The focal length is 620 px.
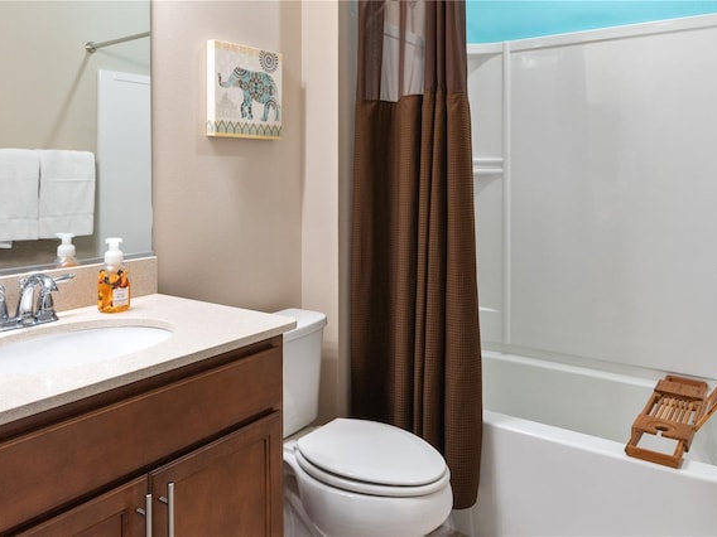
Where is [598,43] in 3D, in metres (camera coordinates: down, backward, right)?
(-0.91, -2.50, 0.97)

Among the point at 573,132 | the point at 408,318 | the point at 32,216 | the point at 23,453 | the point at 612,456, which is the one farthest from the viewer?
the point at 573,132

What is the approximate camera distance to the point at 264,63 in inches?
79.7

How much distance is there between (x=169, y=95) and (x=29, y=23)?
41cm

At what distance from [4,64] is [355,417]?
1592mm

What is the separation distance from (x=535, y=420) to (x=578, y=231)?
823 millimetres

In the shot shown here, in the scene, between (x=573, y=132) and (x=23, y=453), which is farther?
(x=573, y=132)

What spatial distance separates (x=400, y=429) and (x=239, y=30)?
1406 mm

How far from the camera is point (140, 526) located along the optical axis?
1133 millimetres

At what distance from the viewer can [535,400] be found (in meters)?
2.64

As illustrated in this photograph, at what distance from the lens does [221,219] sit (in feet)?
6.49

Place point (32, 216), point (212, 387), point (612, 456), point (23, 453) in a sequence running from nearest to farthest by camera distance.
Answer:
point (23, 453), point (212, 387), point (32, 216), point (612, 456)

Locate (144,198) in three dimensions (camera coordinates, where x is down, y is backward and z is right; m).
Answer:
(-0.20, -1.76, -0.61)

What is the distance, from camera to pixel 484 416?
81.7 inches

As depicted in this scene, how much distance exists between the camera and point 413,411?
7.07 ft

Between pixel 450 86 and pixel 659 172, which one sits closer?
pixel 450 86

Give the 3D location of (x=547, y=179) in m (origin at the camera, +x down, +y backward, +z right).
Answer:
(-0.38, -2.66, 0.82)

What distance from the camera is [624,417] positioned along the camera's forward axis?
2439 mm

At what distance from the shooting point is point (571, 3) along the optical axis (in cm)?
255

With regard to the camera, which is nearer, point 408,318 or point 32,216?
point 32,216

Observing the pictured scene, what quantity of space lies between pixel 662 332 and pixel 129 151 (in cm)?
207

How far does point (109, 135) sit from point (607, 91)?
1915 millimetres

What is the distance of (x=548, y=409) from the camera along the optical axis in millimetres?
2610
